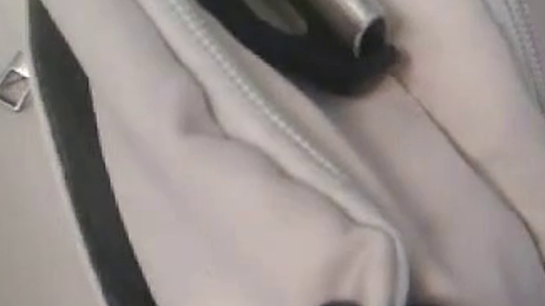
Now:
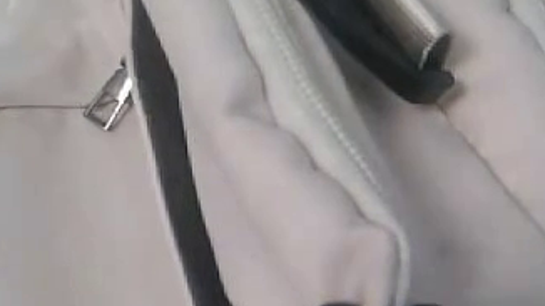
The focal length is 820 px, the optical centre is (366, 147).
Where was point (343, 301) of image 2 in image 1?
moved
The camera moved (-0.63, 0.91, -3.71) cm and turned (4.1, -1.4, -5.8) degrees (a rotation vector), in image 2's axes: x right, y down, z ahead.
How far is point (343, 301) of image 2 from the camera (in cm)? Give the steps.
In image 1: it moved, so can't triangulate
Depth ≈ 12.0 cm
